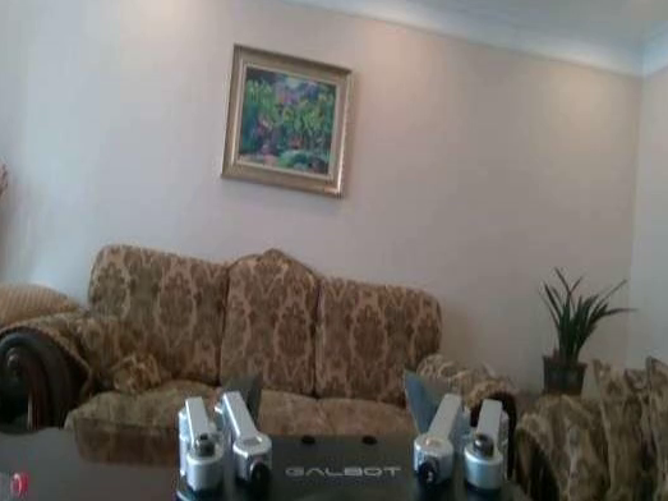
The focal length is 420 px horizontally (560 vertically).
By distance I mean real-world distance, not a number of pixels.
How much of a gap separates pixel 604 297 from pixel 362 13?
2326 millimetres

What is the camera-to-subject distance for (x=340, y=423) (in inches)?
76.56

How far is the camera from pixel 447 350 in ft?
9.419

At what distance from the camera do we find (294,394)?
91.12 inches

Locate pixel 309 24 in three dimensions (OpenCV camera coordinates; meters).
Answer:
(-0.165, -1.140, 2.791)

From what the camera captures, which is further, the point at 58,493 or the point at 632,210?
the point at 632,210

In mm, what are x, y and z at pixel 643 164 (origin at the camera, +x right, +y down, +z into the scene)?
(2269, -476, 3182)

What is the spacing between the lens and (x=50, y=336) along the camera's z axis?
1.643m

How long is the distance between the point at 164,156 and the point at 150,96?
0.991 feet

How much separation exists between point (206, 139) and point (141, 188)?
1.551 feet

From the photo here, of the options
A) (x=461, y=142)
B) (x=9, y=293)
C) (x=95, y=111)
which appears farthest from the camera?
(x=461, y=142)

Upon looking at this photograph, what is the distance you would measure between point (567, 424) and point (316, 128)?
1888 millimetres

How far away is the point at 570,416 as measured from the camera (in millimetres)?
1740

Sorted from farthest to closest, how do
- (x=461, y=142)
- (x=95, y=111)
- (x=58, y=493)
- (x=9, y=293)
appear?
1. (x=461, y=142)
2. (x=95, y=111)
3. (x=9, y=293)
4. (x=58, y=493)

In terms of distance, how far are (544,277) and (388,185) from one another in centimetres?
124.1

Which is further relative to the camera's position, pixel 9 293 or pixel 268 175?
pixel 268 175

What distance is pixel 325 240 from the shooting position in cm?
278.8

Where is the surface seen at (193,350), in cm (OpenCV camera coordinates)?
(-77.9, 41.6, 226.0)

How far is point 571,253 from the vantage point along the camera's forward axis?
10.184 feet

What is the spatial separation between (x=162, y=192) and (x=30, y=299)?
867 millimetres

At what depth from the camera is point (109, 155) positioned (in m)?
2.537

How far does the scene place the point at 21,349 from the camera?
159.5 centimetres
